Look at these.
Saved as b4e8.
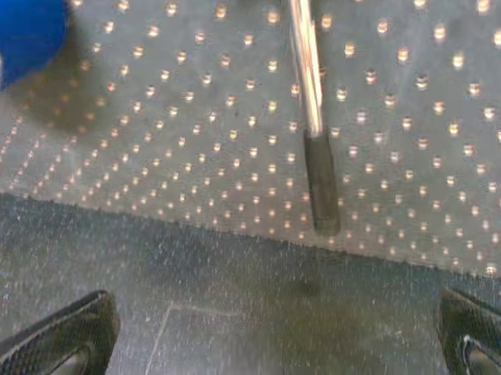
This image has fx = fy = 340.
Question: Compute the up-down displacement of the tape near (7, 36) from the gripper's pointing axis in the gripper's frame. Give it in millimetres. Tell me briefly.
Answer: 63 mm up.

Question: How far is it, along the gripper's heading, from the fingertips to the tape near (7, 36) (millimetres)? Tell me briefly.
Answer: 89 mm or so.

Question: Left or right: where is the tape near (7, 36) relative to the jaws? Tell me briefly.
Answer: The tape near (7, 36)? left.

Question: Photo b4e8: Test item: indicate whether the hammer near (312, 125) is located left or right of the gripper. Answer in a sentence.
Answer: I'd say right.

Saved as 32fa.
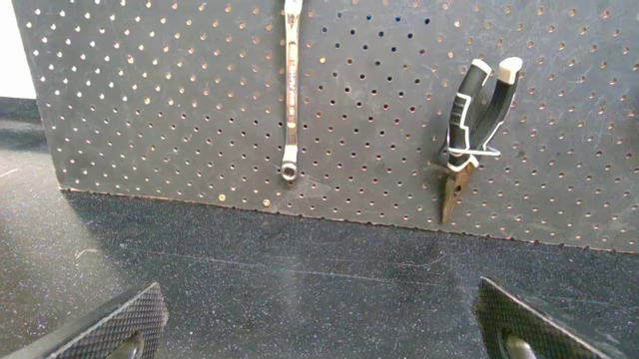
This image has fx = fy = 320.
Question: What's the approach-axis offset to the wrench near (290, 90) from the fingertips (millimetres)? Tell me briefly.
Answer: Approx. 246 mm.

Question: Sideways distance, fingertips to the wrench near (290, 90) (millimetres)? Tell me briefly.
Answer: Estimate: 37 mm to the left.

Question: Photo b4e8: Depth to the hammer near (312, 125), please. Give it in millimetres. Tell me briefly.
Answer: Approximately 202 mm.

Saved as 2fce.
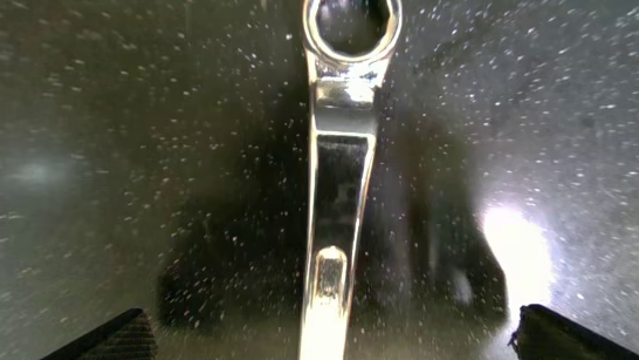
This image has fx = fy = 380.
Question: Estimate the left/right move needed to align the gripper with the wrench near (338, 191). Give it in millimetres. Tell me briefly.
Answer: Approximately 2 mm to the right.

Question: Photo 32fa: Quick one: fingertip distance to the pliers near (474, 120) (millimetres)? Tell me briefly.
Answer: 268 mm away.

